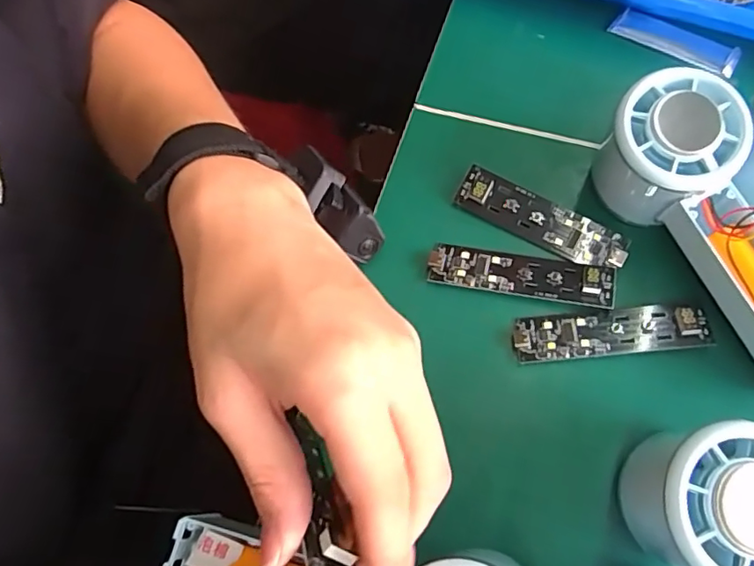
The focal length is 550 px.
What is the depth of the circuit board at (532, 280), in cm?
27.7
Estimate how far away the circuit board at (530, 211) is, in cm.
28.8
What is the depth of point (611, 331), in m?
0.260
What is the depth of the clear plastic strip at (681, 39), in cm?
32.6
